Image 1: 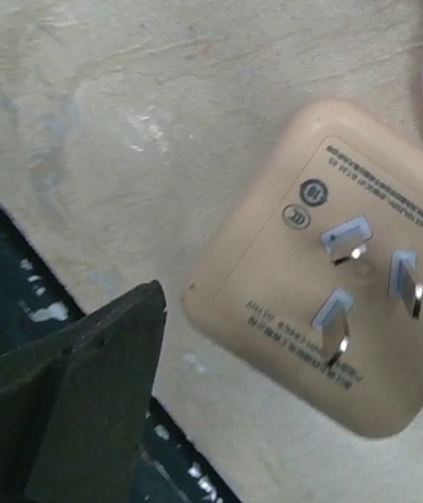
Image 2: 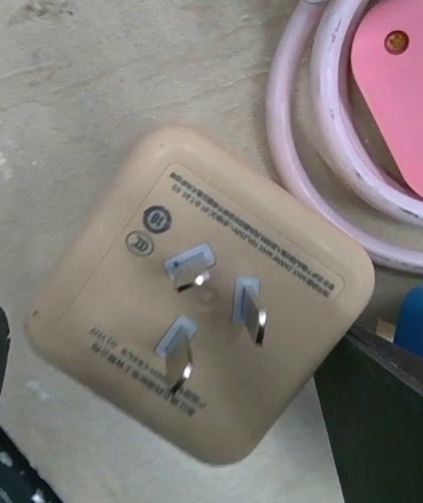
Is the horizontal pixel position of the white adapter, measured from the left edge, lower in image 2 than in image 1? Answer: Yes
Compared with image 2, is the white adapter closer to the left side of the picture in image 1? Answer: No
